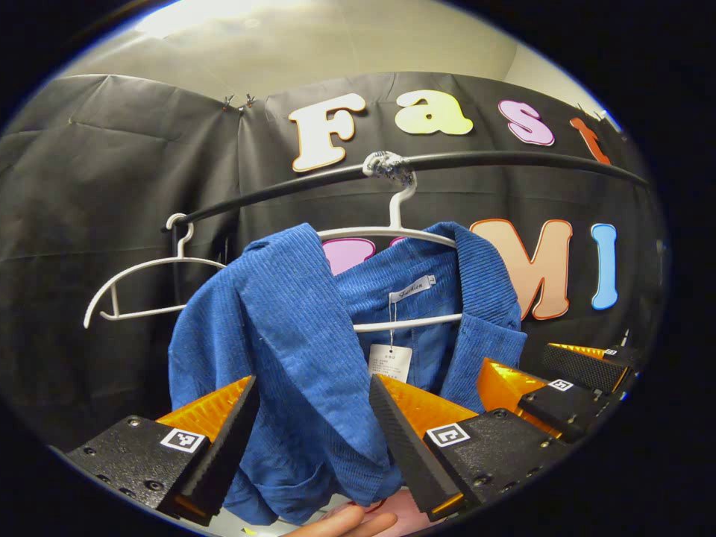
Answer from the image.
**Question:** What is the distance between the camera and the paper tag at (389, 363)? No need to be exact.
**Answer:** 21 cm

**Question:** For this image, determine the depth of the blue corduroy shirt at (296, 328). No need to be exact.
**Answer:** 14 cm

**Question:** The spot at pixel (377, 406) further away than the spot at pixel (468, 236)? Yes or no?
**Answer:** No

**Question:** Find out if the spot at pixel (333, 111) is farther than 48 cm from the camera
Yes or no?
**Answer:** Yes

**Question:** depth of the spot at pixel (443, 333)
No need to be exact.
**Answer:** 21 cm

